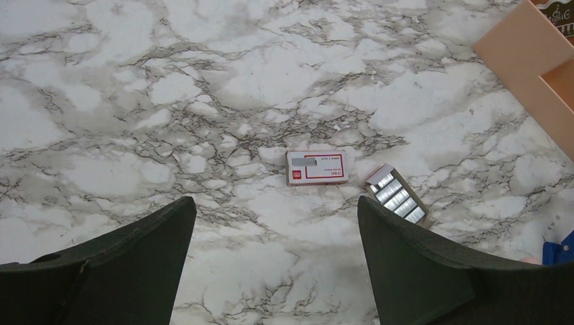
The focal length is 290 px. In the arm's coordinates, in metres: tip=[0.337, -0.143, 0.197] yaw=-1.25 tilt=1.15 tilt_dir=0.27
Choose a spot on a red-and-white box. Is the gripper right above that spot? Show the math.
Red-and-white box: at (315, 167)
Where the gripper would land: (264, 227)
Offset right in the image ≈ 0.055 m
Offset up in the image ≈ 0.065 m
Image right, in the arm's axes = (cos(yaw), sin(yaw)) = (cos(-1.25), sin(-1.25)) = (0.315, -0.949)
Image up, in the arm's axes = (-sin(yaw), cos(yaw)) = (0.949, 0.315)
Move = offset right × image right + offset up × image up = 0.055 × (0.315, -0.949) + 0.065 × (0.949, 0.315) = (0.079, -0.032) m
Target = tip + move = (0.337, -0.143) + (0.079, -0.032) = (0.416, -0.175) m
Distance to move = √(0.079² + (-0.032)²) = 0.085 m
Lined up (within 0.02 m)? 0.085 ≥ 0.02, so no
